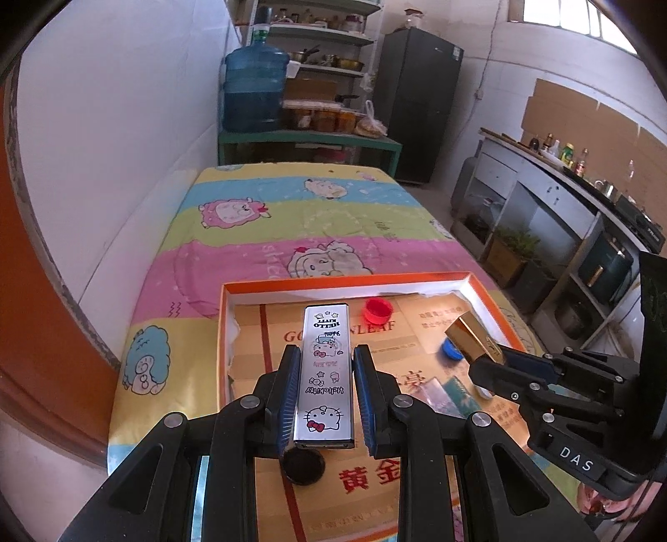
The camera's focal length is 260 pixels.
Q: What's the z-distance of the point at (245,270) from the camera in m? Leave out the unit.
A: 0.30
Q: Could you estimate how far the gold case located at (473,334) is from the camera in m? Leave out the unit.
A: 0.15
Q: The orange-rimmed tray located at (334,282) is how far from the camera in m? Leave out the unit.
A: 0.26
